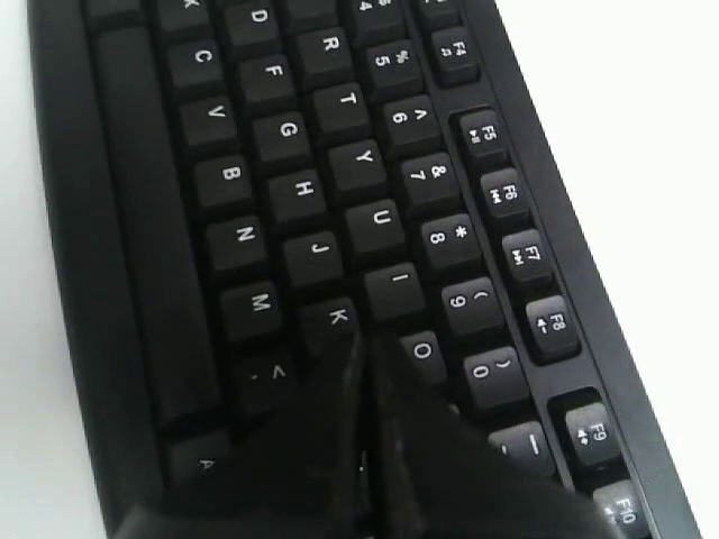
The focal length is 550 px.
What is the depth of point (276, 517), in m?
0.052
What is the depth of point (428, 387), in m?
0.089
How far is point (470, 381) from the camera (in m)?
0.144
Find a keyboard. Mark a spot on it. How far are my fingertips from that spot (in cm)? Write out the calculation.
Where the fingertips would meet: pixel (366, 402), depth ≈ 12.0 cm
Keyboard: pixel (281, 147), depth ≈ 15.9 cm
Ahead = object depth − fingertip depth = 15.9 − 12.0 = 3.9 cm
Right of the fingertips ≈ -2.4 cm
Down from the fingertips ≈ -6.2 cm
Distance = √(ahead² + right² + down²) = √(3.9² + (-2.4)² + (-6.2)²) = 7.7 cm
